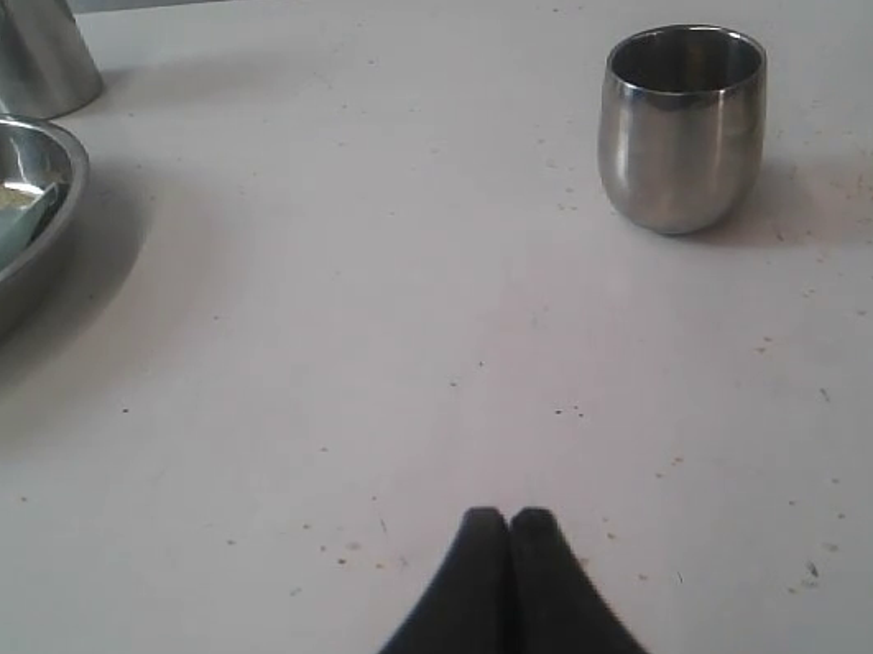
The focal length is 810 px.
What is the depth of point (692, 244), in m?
0.37
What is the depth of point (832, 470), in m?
0.27
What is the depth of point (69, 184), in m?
0.40
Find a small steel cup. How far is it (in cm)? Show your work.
Position in the image: (717, 92)
Opposite edges: (600, 123), (764, 136)
Span in pixels = sqrt((764 - 600)^2 + (136 - 123)^2) = 165 px
True span: about 7.0 cm
Distance from the camera = focal length * true span / span in pixels = 810 * 7.0 / 165 = 34.4 cm
